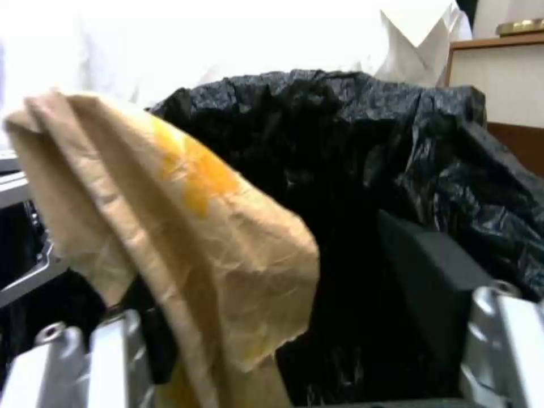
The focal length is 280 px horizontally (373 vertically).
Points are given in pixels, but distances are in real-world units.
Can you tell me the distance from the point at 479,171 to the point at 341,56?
1.946 ft

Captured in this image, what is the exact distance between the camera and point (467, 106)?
0.111 metres

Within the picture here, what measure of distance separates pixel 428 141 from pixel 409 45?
74.8 centimetres

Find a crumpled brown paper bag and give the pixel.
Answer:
(186, 226)

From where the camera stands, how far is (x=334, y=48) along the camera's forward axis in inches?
24.86

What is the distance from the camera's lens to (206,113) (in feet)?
0.458

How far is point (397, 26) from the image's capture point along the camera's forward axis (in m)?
0.674

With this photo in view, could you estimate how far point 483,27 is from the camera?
1013 millimetres

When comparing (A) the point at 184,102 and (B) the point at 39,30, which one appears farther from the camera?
(B) the point at 39,30

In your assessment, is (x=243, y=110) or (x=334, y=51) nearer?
(x=243, y=110)

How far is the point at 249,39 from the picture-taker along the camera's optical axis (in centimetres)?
52.3

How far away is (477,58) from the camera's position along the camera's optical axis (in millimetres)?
767

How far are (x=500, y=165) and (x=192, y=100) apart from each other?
0.441 ft

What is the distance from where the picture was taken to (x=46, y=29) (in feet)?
1.204

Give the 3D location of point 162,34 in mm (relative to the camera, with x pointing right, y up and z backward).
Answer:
(-173, 200, -445)

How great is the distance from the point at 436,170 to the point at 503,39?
2.792 feet

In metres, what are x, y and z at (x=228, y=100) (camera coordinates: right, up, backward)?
(-0.022, 0.038, -0.141)

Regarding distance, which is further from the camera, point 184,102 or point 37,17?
point 37,17
